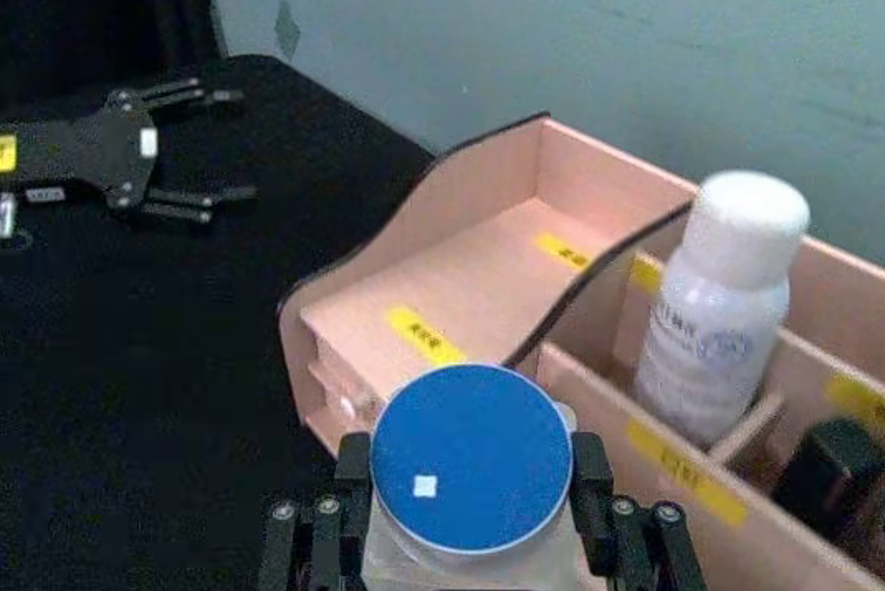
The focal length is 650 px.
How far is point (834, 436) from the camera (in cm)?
21.8
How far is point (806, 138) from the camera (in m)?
0.353
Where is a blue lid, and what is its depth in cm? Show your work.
Location: (472, 457)
Endpoints: (371, 458), (571, 458)
Span in the image = 571 - 371 = 200 px
Actual span ≈ 4.5 cm
Depth = focal length * actual span / span in the image = 650 * 4.5 / 200 = 14.6 cm
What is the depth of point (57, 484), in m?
0.343
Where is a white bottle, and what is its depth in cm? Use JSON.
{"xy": [722, 303], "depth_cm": 21.8}
